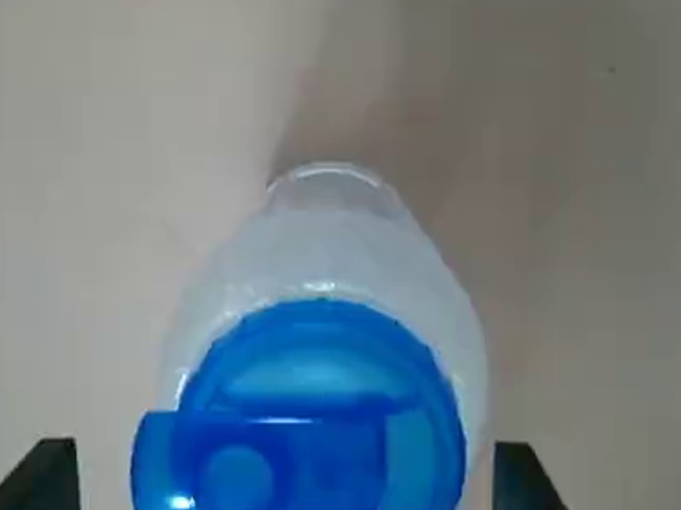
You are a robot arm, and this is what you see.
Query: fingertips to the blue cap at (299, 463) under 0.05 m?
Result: yes
